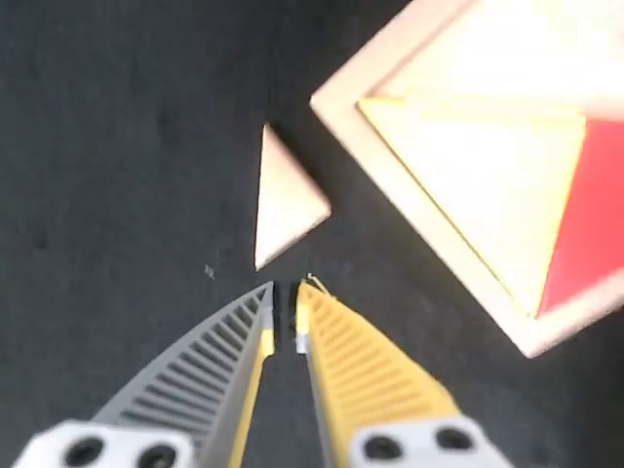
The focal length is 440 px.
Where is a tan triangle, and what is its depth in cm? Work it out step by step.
Position in the image: (284, 200)
Endpoints: (257, 196), (327, 200)
Size in the image = sqrt((327 - 257)^2 + (200 - 196)^2) = 70 px
True size: about 2.5 cm
Distance from the camera = focal length * true size / size in the image = 440 * 2.5 / 70 = 15.7 cm
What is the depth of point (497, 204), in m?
0.15
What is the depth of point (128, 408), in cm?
8.1
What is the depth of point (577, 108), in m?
0.14
